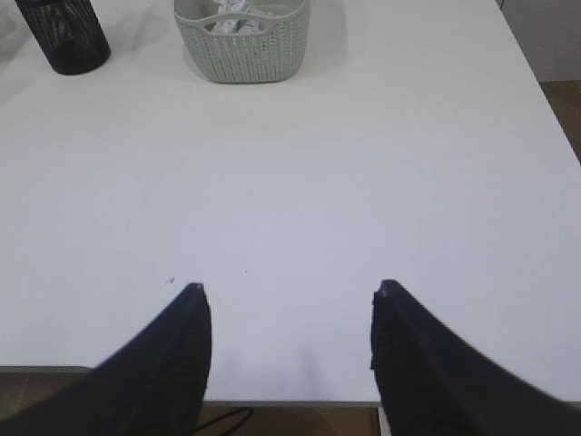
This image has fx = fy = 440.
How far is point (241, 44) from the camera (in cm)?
49.9
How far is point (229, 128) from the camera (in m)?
0.507
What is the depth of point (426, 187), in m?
0.437
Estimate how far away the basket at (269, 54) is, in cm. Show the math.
Physical size ~ 13.9 cm
Opposite edges: (184, 41), (305, 41)
Size in pixels = 305 - 184 = 121 px
Depth = focal length * physical size / size in pixels = 440 * 13.9 / 121 = 50.5 cm
